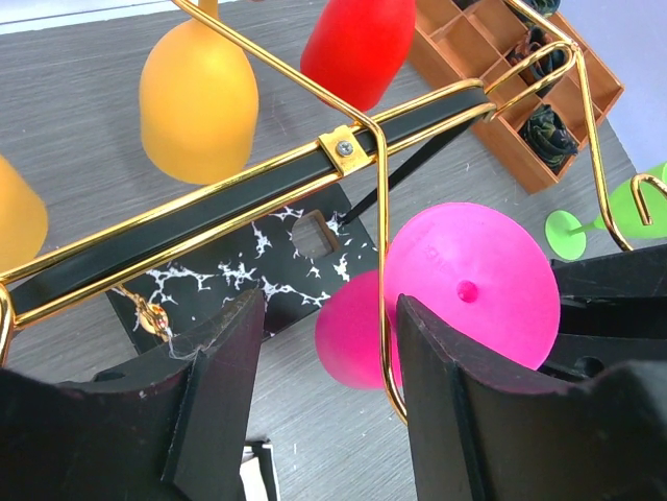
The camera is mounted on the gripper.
Q1. Relative to the camera, is the point at [409, 144] nearer than the point at [221, 72]? True or false?
A1. true

Q2. Give the depth of the point at [38, 283] relative to the camera.
A2. 12.8 centimetres

Q3. Along the viewing direction, how far away is the point at [346, 57]?
A3. 31.9 centimetres

Q4. Between the point at [179, 396] and the point at [143, 479], how far is it?
A4. 1.3 centimetres

Q5. Please report the distance between the lens and the point at [179, 396].
A5. 6.8 centimetres

